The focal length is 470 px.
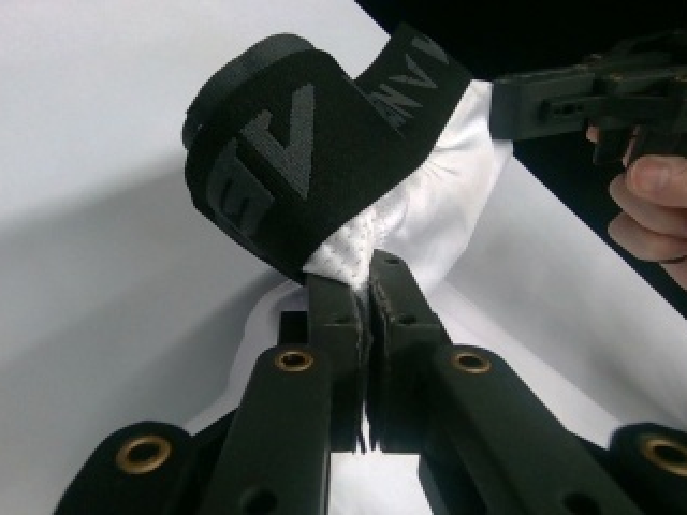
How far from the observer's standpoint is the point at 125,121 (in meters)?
0.24

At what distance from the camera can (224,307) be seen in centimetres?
20.7

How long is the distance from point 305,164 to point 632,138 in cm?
19.6

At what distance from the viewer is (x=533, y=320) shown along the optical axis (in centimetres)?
32.1

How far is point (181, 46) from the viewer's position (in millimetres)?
293

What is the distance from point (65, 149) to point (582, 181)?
1.471ft

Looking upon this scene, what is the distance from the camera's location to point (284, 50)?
96 millimetres

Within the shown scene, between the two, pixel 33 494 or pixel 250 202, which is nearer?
pixel 250 202

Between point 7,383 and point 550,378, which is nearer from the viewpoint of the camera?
point 7,383

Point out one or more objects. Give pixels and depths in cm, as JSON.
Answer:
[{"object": "waistband", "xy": [308, 162], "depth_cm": 9.7}]

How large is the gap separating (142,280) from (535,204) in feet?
1.10

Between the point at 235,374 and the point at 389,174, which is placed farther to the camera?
the point at 235,374

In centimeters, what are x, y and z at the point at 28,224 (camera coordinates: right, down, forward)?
(-12.8, -1.4, 18.0)

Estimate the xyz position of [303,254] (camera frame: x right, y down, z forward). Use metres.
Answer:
(-0.009, -0.001, 0.103)

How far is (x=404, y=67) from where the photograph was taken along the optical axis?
0.561ft

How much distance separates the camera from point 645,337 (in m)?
0.38

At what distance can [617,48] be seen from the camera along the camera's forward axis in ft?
0.76

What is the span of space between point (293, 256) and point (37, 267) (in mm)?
128
